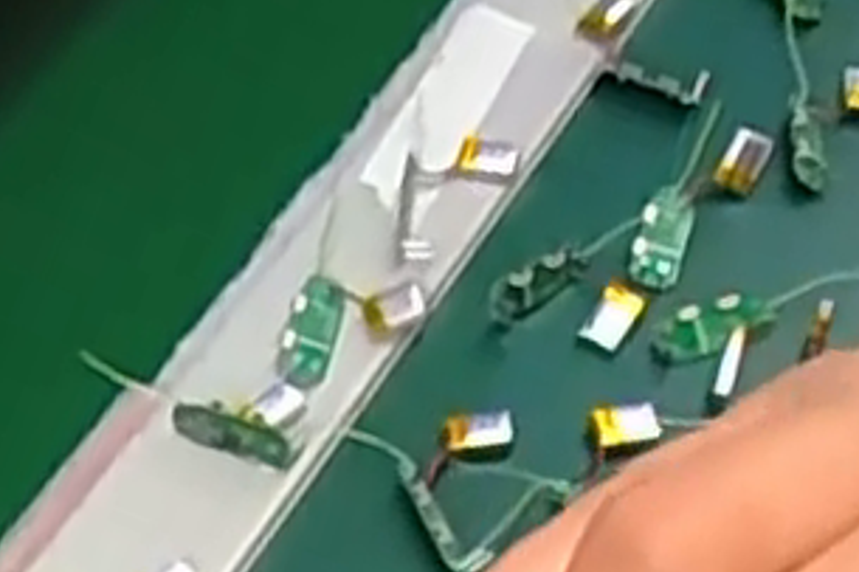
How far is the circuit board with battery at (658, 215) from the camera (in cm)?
44.8
